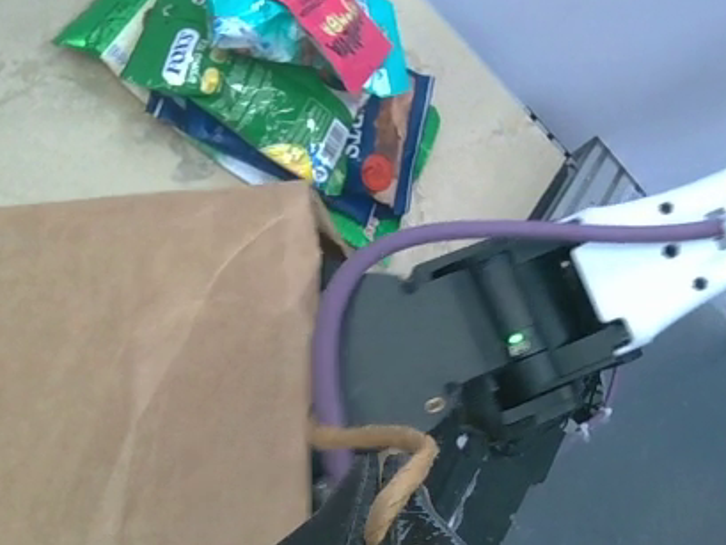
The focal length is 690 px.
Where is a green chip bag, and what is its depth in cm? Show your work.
Position in the image: (276, 105)
Edge pixels: (150, 13), (350, 125)
Apparent size = sqrt((350 - 150)^2 + (125 - 13)^2) = 229 px
Physical size ≈ 15.9 cm
Distance from the camera = focal length * physical size / apparent size = 690 * 15.9 / 229 = 47.9 cm
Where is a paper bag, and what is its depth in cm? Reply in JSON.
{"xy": [78, 373], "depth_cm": 20.8}
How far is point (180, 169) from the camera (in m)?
0.516
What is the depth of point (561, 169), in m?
0.770
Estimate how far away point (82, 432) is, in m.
0.201
